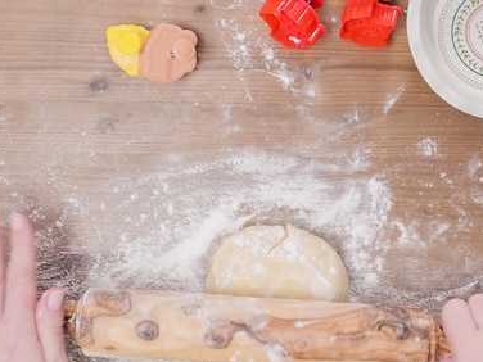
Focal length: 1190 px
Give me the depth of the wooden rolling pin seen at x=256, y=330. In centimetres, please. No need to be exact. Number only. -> 85
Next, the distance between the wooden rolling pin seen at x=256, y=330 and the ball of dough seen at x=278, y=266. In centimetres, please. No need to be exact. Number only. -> 7
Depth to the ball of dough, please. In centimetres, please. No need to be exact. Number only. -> 90
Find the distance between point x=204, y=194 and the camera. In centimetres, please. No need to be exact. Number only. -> 93
